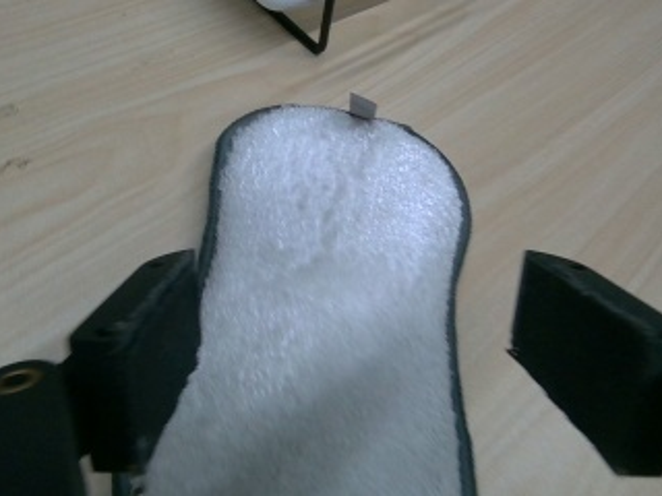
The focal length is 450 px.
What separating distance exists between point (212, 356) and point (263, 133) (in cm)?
9.2

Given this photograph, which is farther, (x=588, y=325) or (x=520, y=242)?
(x=520, y=242)

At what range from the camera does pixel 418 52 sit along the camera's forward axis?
230 mm

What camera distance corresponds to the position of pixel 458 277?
0.170 metres

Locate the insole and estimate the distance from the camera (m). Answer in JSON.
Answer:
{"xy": [336, 269], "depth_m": 0.163}

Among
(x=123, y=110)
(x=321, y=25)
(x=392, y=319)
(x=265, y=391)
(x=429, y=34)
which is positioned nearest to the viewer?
(x=265, y=391)

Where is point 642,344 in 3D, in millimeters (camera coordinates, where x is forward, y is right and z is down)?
(66, 45, 14)

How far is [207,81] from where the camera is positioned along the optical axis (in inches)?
7.68

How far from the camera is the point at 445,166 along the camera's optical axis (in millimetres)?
192

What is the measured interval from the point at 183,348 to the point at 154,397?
0.044 ft

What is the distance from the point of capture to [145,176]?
0.551ft

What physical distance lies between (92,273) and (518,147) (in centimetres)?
18.8

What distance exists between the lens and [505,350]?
164 mm

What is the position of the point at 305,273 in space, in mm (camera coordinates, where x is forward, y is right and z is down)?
(160, -9, 9)

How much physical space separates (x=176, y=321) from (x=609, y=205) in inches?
7.91

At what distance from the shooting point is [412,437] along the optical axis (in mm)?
140

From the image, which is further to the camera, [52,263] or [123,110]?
[123,110]

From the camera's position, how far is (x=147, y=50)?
197mm
